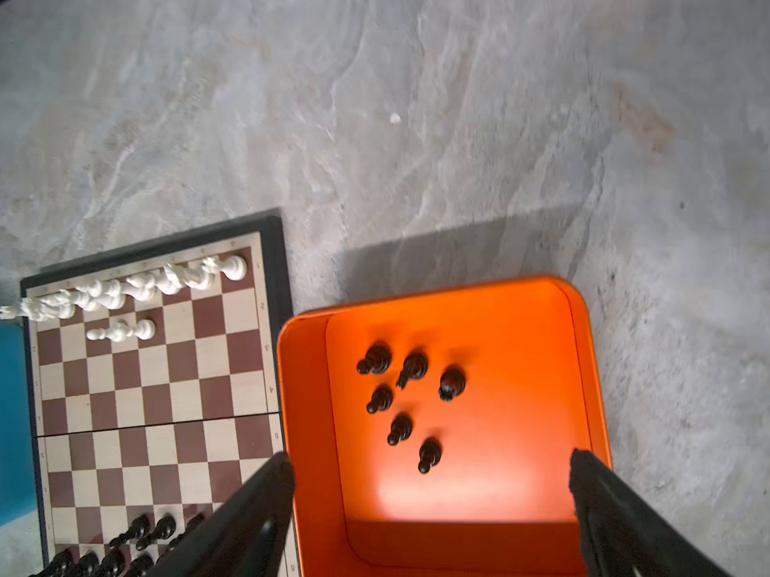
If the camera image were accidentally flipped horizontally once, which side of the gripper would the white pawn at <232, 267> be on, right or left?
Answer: right
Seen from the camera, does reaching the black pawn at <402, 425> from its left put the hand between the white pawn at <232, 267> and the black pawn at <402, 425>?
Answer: yes
